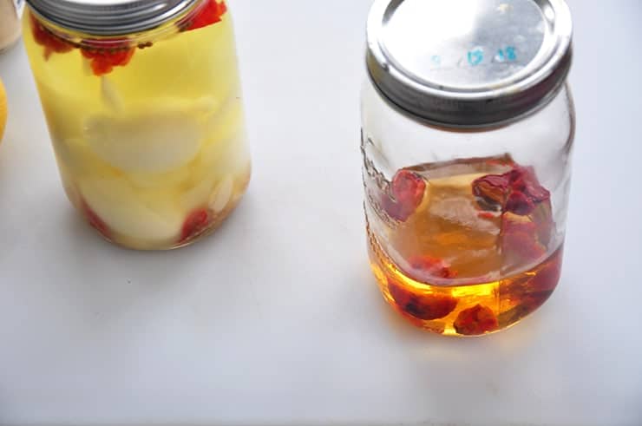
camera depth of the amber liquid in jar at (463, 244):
661 millimeters
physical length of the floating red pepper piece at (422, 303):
30 millimeters
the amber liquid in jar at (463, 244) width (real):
83 millimeters
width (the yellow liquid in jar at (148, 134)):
89 millimeters
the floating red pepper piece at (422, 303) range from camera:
667 millimeters
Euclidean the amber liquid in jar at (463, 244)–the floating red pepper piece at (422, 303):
31 millimeters
